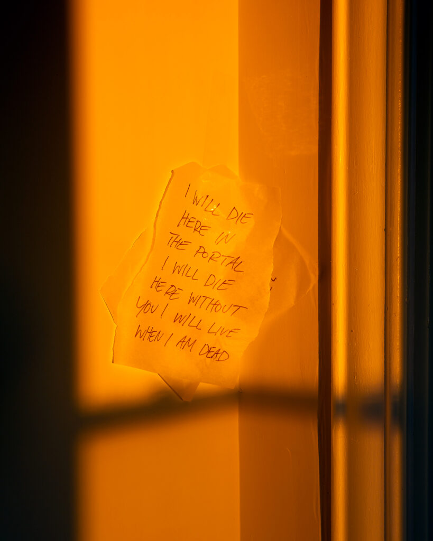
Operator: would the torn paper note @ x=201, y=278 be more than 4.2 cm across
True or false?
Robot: True
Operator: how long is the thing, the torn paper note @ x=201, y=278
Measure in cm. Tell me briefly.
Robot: Estimated 15.0 cm.
